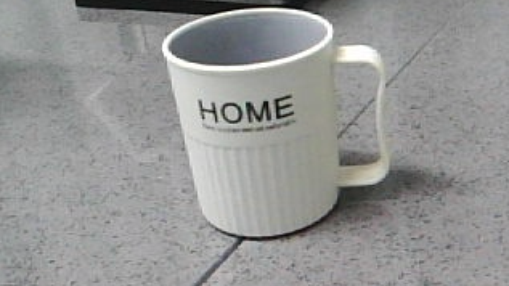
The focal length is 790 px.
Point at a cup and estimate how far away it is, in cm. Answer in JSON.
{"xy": [249, 69], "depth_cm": 35.1}
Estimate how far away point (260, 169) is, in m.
0.38
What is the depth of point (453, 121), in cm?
50.4
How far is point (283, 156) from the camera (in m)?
0.38
